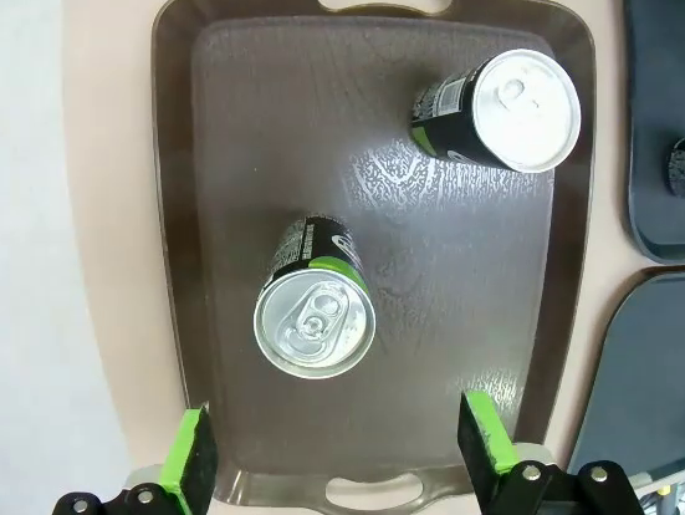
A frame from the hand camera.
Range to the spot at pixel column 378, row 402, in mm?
about 337 mm
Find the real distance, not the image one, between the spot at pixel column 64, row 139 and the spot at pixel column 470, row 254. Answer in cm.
about 29.9 cm
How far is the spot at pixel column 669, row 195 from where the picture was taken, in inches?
about 12.0 in
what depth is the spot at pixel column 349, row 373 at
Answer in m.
about 0.328 m
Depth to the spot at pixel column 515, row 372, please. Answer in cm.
about 33.8 cm
